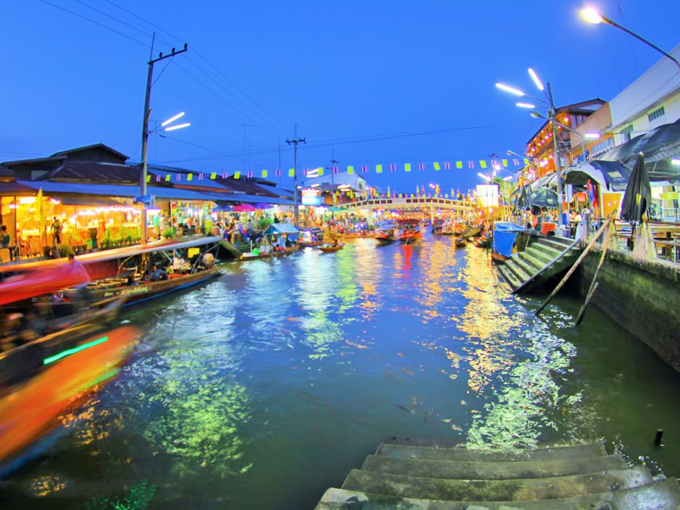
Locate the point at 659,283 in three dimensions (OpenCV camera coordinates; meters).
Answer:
(6.86, 0.61, 9.21)

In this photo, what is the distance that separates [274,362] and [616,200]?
55.7 feet

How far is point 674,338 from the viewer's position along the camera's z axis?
8.56m

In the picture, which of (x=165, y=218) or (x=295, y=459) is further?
(x=165, y=218)

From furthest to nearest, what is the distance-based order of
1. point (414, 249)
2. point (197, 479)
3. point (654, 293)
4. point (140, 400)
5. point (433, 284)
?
point (414, 249) → point (433, 284) → point (654, 293) → point (140, 400) → point (197, 479)

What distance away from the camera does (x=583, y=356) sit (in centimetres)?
973

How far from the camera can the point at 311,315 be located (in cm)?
1482

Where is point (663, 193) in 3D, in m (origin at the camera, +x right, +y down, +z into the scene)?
(13.86, -2.66, 18.36)

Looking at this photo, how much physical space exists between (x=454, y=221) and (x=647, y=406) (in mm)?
63048

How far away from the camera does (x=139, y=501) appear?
5.11m

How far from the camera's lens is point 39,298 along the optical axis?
9674 mm

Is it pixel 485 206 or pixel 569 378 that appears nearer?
pixel 569 378

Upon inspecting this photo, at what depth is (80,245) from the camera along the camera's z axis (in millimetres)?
20395

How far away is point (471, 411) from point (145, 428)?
17.9 feet

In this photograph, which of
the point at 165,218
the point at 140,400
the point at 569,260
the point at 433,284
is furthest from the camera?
the point at 165,218

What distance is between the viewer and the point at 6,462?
563 centimetres

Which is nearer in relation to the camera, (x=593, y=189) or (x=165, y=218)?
(x=593, y=189)

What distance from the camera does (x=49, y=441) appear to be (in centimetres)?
645

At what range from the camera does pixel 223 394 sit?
27.2 ft

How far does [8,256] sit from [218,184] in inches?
712

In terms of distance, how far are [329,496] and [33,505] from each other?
13.3ft

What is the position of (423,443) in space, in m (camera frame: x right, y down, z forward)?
(1.22, 2.78, 6.25)

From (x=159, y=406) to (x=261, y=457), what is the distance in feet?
9.09
